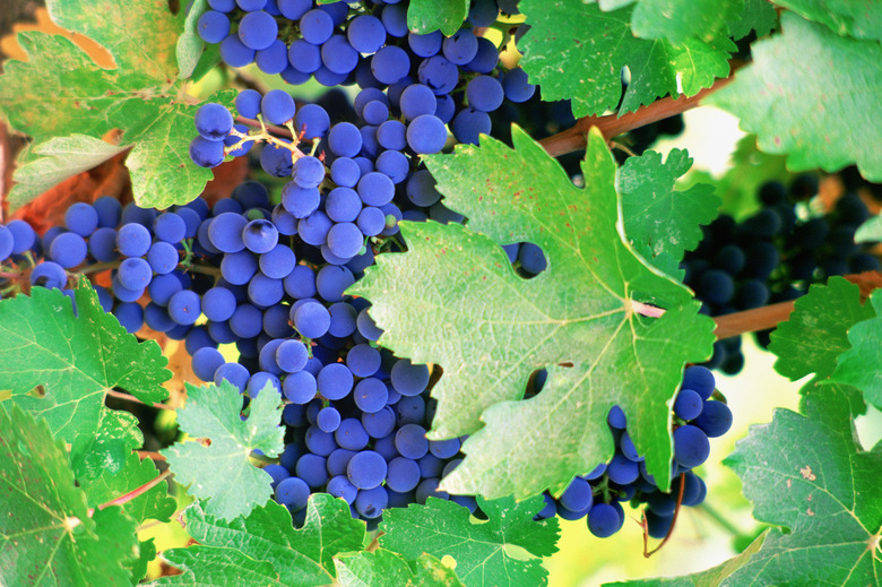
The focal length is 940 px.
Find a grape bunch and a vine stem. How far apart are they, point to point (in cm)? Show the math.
Grape bunch: at (774, 257), depth ≈ 43.3 cm
Vine stem: at (628, 120), depth ≈ 35.2 cm
Offset across the image ≈ 9.7 cm
Depth offset = 43.3 − 35.2 = 8.1 cm
Distance = √(offset across the image² + depth offset²) = √(9.7² + 8.1²) = 12.6 cm
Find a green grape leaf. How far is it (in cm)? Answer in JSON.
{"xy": [535, 320], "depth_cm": 30.6}
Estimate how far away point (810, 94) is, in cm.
28.3
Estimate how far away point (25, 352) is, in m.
0.33
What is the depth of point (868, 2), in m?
0.28
